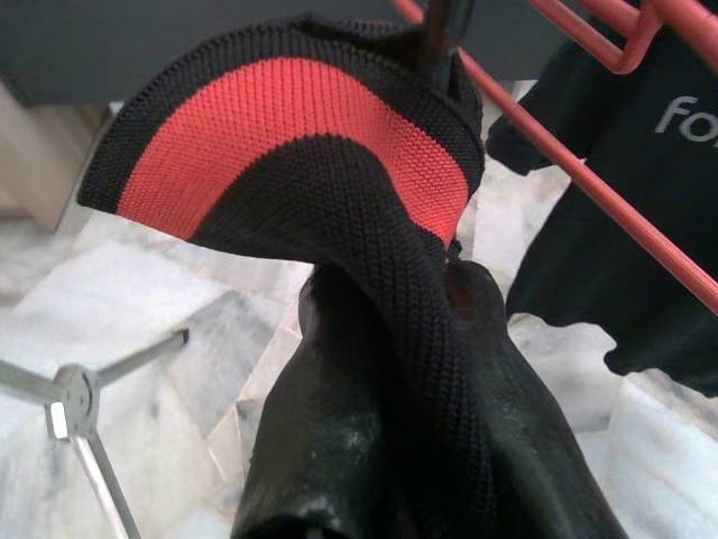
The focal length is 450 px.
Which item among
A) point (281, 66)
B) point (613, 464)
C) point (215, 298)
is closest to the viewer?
point (281, 66)

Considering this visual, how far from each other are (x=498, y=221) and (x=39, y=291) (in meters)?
0.953

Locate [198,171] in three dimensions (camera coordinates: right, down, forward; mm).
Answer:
(-24, -15, 68)

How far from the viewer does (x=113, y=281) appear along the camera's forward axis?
90.3cm

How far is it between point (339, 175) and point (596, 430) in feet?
2.683

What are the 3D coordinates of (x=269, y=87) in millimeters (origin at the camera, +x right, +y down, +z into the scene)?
(-13, -27, 65)

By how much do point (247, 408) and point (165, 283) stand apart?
1.058ft

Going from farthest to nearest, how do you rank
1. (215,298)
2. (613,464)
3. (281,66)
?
(215,298) > (613,464) > (281,66)

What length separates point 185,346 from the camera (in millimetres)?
823

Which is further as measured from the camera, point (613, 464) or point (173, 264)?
point (173, 264)

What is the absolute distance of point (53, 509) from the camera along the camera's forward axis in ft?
2.197

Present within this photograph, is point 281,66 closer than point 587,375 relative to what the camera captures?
Yes

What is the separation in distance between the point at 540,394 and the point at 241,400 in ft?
2.520

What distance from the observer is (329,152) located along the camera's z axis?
0.065m

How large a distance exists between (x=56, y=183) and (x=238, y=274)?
0.466m

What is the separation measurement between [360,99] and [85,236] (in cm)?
108.0

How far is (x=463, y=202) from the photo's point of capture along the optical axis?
0.279 ft

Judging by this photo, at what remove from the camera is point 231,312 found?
86.5cm

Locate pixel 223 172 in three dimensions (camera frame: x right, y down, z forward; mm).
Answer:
(-20, -15, 68)

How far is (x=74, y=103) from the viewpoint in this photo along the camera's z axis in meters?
0.898

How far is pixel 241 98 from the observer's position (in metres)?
0.066

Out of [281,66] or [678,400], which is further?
[678,400]

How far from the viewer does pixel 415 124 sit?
0.240ft
